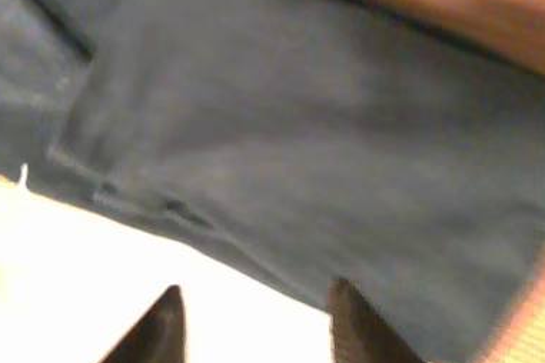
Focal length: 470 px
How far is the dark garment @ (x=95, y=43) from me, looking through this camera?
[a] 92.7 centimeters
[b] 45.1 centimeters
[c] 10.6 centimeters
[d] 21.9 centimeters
d
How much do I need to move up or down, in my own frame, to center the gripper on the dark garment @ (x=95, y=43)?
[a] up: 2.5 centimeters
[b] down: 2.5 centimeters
a
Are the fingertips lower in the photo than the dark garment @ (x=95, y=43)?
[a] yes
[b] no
a
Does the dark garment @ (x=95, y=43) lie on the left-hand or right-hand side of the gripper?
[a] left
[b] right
a
